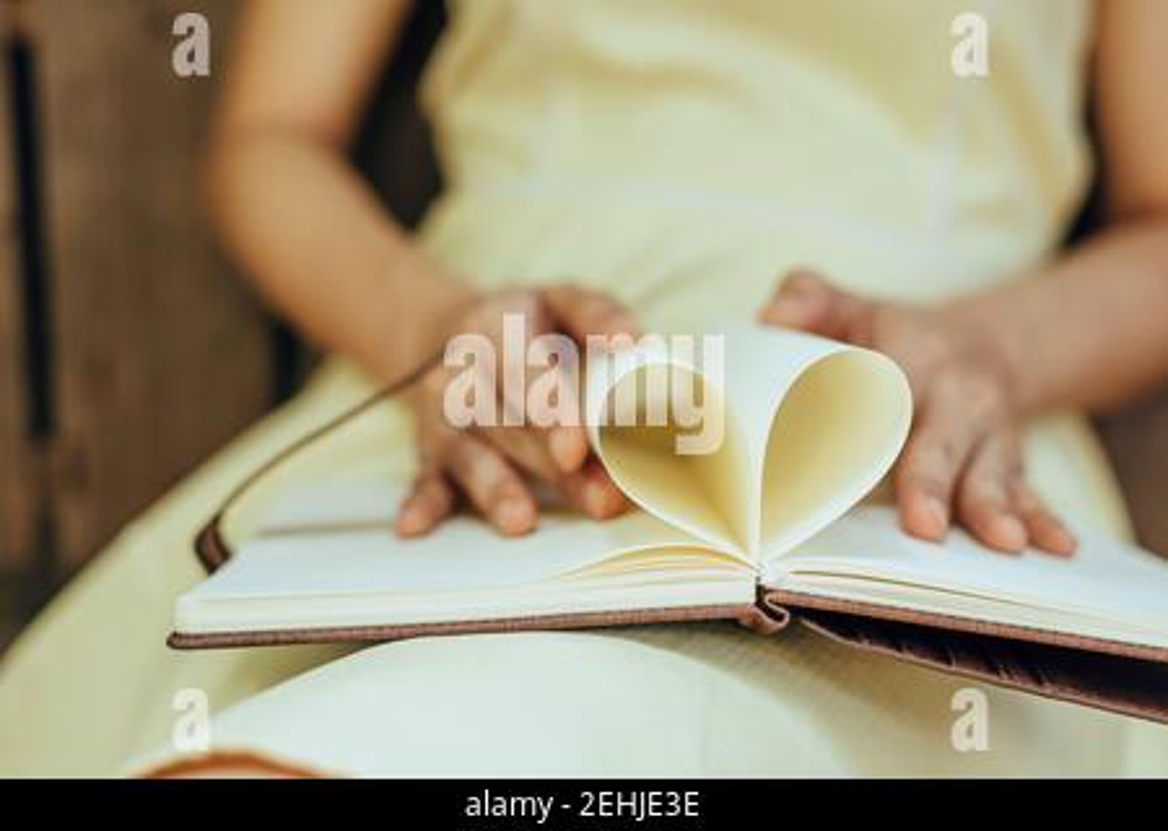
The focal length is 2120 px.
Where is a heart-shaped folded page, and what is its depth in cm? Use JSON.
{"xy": [748, 432], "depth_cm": 47.3}
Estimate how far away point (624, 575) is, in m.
0.47
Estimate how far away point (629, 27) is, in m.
0.69
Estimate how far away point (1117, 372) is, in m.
0.66
